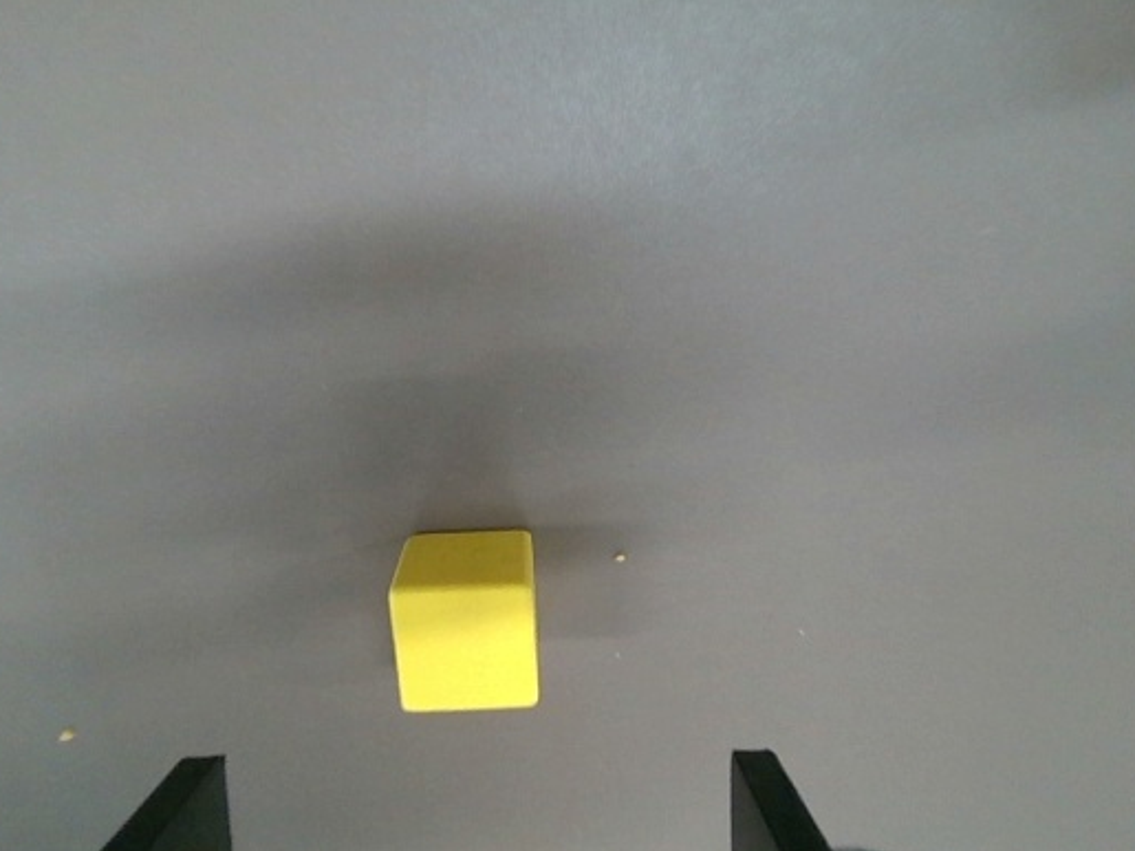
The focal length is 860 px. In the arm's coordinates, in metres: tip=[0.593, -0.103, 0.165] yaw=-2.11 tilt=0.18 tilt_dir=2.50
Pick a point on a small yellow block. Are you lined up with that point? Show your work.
Small yellow block: pixel (466, 585)
Where the gripper would land: (512, 478)
Offset right in the picture ≈ -0.014 m
Offset up in the picture ≈ -0.023 m
Picture right, in the arm's axes = (cos(yaw), sin(yaw)) = (cos(-2.11), sin(-2.11)) = (-0.513, -0.858)
Picture up, in the arm's axes = (-sin(yaw), cos(yaw)) = (0.858, -0.513)
Move = offset right × picture right + offset up × picture up = -0.014 × (-0.513, -0.858) + (-0.023) × (0.858, -0.513) = (-0.013, 0.024) m
Goal = tip + move = (0.593, -0.103) + (-0.013, 0.024) = (0.580, -0.079) m
Distance to move = √((-0.013)² + 0.024²) = 0.027 m
Lined up (within 0.02 m)? 0.027 ≥ 0.02, so no
